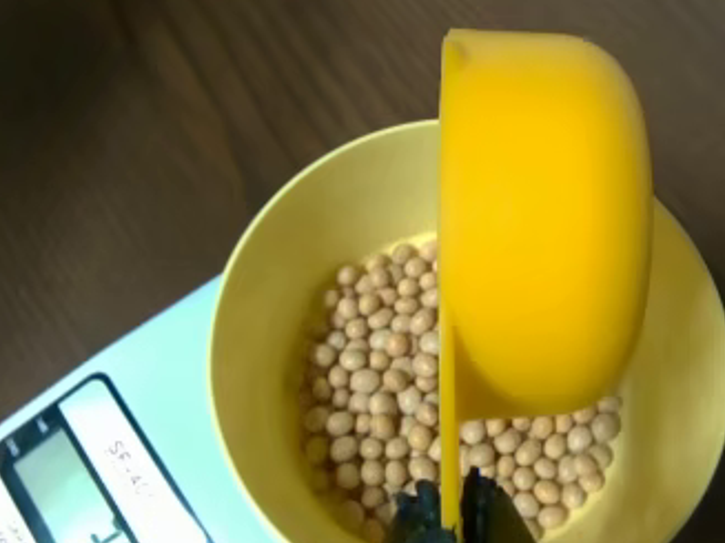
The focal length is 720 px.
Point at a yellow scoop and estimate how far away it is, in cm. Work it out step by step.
Location: (546, 176)
Edge pixels: (440, 279), (646, 279)
Apparent size = 646 − 440 = 206 px
True size ≈ 2.9 cm
Depth = focal length × true size / apparent size = 720 × 2.9 / 206 = 10.1 cm
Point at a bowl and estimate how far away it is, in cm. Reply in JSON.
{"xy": [355, 202], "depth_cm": 19.3}
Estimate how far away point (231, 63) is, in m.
0.296
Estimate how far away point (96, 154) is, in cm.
27.8
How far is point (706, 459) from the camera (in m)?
0.153
